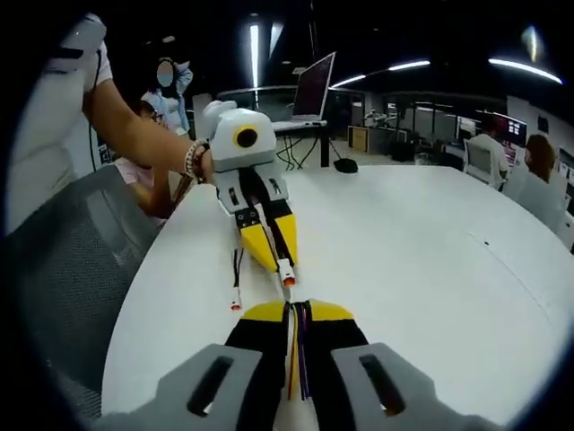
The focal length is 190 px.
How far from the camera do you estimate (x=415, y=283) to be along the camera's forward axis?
0.592 ft

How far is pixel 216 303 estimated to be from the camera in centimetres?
17.6

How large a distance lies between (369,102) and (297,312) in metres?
6.121

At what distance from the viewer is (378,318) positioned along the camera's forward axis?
0.498 ft

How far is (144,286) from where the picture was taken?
185 millimetres

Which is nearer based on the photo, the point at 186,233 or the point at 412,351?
the point at 412,351

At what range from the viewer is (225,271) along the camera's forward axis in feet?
0.721

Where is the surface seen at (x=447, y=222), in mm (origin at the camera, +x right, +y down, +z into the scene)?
(308, 9, 285)

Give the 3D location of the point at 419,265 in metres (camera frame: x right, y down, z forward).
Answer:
(0.166, 0.063, 0.204)

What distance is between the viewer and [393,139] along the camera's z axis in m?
4.255

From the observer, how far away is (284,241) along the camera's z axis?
0.588 ft

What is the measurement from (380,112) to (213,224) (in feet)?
18.895

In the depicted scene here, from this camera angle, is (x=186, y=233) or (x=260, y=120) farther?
(x=186, y=233)

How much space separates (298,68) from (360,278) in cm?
579.6

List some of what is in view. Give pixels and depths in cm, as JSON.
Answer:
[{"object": "laptop", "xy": [318, 85], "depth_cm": 50.9}, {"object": "mouse", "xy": [341, 166], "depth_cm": 56.0}]

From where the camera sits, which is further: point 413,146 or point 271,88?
point 271,88

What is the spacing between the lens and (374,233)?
0.276 m

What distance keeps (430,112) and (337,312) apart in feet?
17.846
